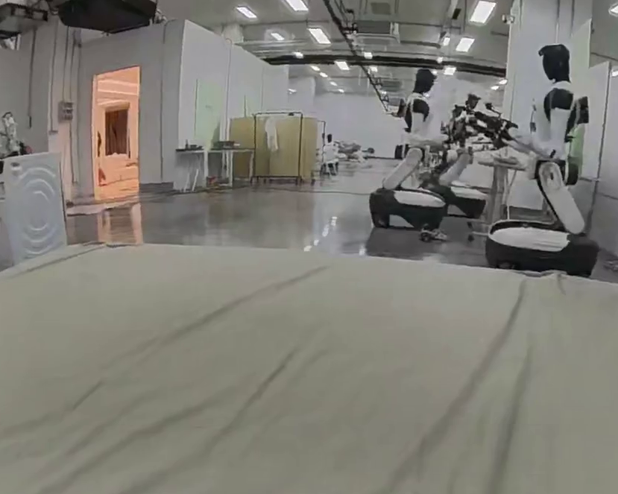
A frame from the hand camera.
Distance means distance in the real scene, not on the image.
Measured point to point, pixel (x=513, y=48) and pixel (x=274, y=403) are 632.1 cm apart.
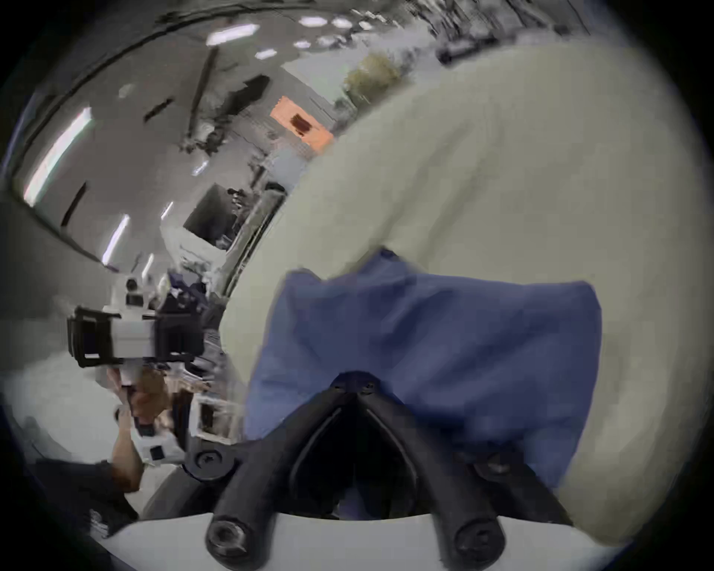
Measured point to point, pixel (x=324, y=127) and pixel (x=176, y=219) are 574.0 cm apart.
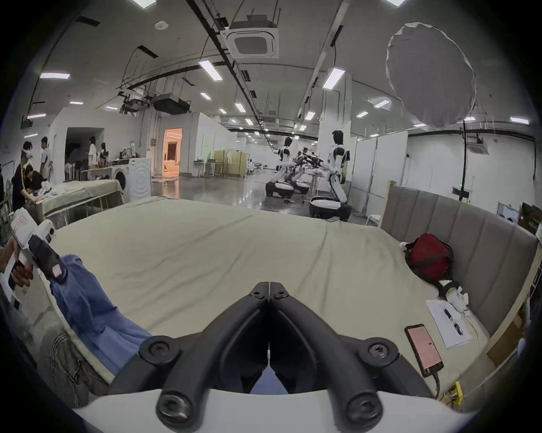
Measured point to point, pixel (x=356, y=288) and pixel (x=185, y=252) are 58.0 cm apart.
